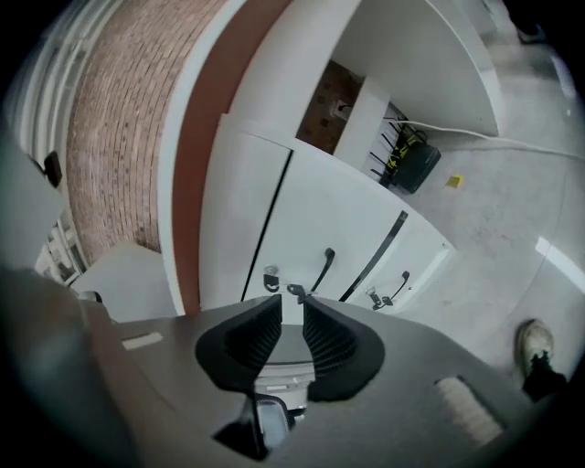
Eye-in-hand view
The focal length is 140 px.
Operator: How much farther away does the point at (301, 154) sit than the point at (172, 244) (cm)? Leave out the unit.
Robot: 4
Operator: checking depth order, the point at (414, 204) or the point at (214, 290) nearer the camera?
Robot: point at (214, 290)
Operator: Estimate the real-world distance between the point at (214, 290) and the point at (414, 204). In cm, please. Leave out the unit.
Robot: 94
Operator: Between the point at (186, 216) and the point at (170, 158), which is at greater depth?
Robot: point at (186, 216)
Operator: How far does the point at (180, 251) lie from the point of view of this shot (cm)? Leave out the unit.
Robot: 11
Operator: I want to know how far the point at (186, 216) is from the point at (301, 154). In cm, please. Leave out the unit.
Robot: 13
